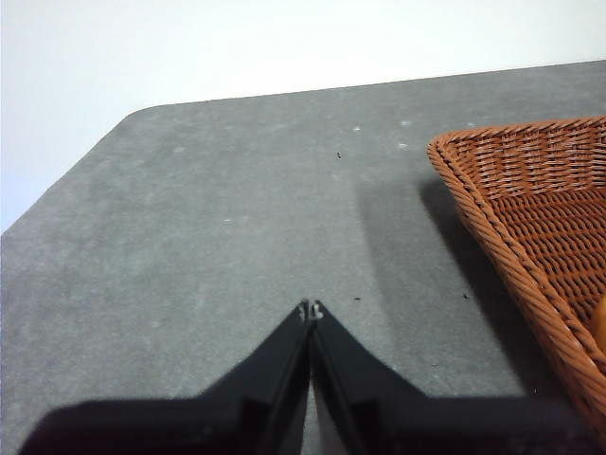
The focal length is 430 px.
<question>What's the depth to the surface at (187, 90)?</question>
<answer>~0.725 m</answer>
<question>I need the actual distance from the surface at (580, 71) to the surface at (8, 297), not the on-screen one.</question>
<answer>~0.808 m</answer>
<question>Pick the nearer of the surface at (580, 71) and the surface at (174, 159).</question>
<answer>the surface at (174, 159)</answer>
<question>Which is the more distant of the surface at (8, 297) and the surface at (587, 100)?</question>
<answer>the surface at (587, 100)</answer>
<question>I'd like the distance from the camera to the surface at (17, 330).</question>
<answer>~0.311 m</answer>
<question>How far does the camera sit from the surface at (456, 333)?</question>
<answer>~0.272 m</answer>
